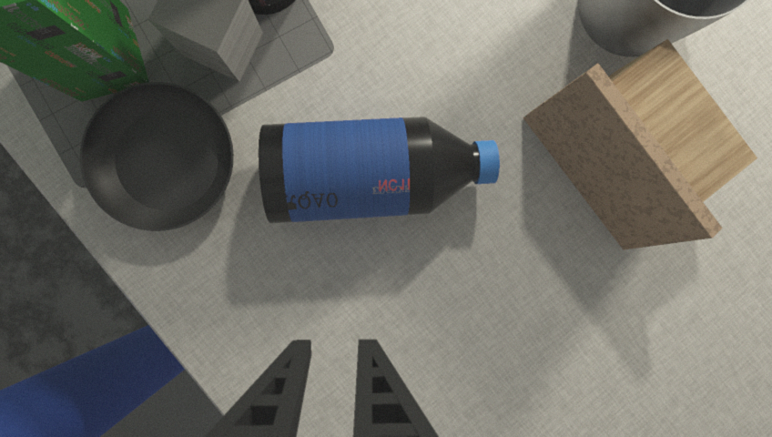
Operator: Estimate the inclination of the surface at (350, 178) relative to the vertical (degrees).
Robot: ~73°
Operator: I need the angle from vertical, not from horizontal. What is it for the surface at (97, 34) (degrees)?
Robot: ~0°
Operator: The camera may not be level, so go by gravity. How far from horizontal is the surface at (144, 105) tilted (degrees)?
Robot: ~42°
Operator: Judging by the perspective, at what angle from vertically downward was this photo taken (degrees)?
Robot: ~4°
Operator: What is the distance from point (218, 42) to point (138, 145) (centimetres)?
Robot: ~11 centimeters
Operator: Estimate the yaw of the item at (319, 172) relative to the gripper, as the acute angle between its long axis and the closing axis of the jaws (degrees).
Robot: ~3°
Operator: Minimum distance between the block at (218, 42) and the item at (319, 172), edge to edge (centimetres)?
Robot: ~5 centimeters
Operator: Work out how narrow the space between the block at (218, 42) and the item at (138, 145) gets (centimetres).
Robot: ~2 centimeters
